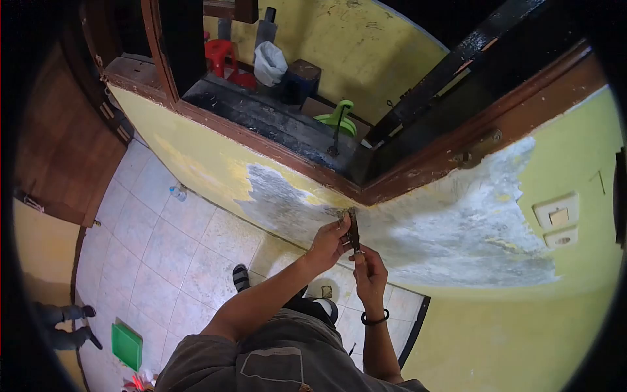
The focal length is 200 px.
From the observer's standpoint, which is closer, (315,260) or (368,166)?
(368,166)

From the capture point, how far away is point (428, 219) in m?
0.322

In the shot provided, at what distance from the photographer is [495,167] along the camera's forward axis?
0.155 m

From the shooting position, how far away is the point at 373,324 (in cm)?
36.8

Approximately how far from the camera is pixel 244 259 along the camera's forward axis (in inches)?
48.80

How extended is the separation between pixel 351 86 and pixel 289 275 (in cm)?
164.6

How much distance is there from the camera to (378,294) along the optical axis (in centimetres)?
36.4

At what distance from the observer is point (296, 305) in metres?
1.340

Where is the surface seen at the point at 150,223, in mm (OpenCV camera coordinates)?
(-1247, 189, 1059)

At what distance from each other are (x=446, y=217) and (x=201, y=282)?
4.690 ft

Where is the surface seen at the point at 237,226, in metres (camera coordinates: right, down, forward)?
(-0.581, 0.199, 1.298)

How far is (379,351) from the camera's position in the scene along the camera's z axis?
346mm

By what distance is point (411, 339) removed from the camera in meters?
1.353

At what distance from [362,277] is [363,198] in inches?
6.54

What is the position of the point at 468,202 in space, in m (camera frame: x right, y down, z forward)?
(0.207, 0.007, 0.227)

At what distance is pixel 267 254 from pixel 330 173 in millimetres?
1139

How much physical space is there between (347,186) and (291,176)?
0.370 feet

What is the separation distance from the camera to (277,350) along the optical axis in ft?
0.860

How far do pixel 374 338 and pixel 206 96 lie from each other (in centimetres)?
61.3
